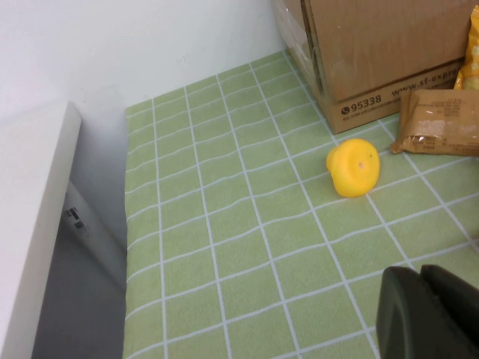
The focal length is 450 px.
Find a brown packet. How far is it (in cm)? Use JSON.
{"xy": [441, 123], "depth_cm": 39.1}
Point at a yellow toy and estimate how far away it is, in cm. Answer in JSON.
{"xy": [353, 167], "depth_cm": 38.3}
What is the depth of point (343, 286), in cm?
34.0
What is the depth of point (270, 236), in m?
0.395
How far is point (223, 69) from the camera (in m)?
0.630
